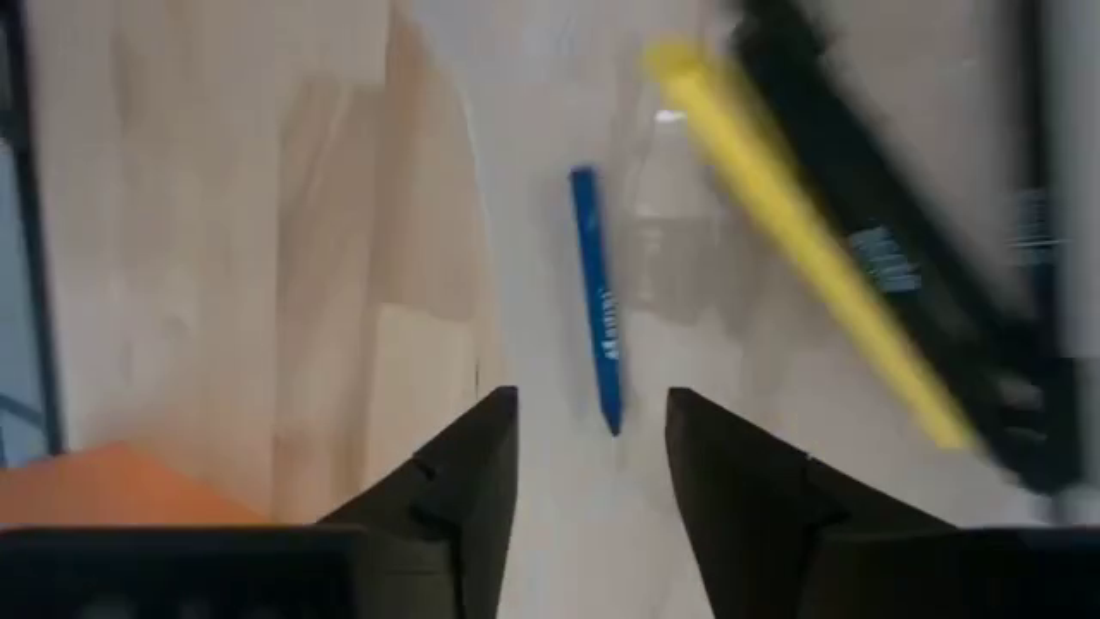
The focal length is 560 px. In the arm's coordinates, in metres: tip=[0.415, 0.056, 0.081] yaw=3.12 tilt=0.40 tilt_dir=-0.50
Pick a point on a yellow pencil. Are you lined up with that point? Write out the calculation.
Yellow pencil: at (805, 238)
Going straight down, the gripper lands at: (662, 330)
Offset right in the image ≈ 0.039 m
Offset up in the image ≈ 0.031 m
Image right, in the arm's axes = (cos(yaw), sin(yaw)) = (cos(3.12), sin(3.12)) = (-1.000, 0.022)
Image up, in the arm's axes = (-sin(yaw), cos(yaw)) = (-0.022, -1.000)
Move = offset right × image right + offset up × image up = 0.039 × (-1.000, 0.022) + 0.031 × (-0.022, -1.000) = (-0.040, -0.030) m
New position = tip + move = (0.415, 0.056) + (-0.040, -0.030) = (0.375, 0.026) m
Distance to move = √((-0.040)² + (-0.030)²) = 0.050 m
Lined up (within 0.02 m)? 0.050 ≥ 0.02, so no
